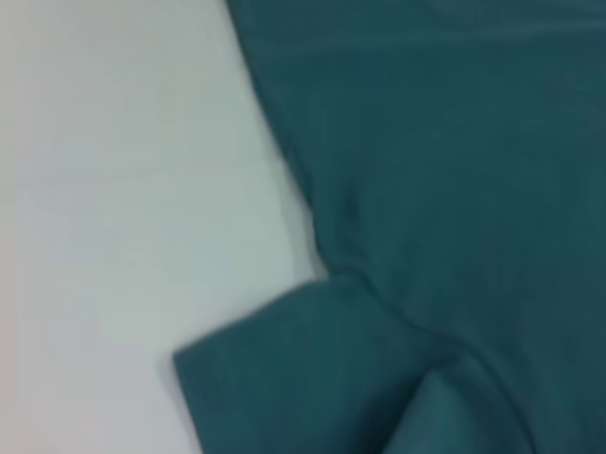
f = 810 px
Input: distance from camera to the point at (295, 328)? Roughly is fine.
Output: 31cm
Input: How much distance separates the camera from the point at (445, 320)? Roughly is fine.
Output: 32cm
Input: Using depth, how far is the point at (445, 320) from the point at (118, 362)? Roughly is fine.
Output: 13cm
Input: Which has the larger depth value, the point at (589, 11) or the point at (30, 441)?
Output: the point at (589, 11)
Input: Is the camera closer to the point at (118, 362) than to the point at (154, 111)?
Output: yes
Input: How far does the camera sit from the point at (174, 395)? Roughly is fine.
Output: 28cm
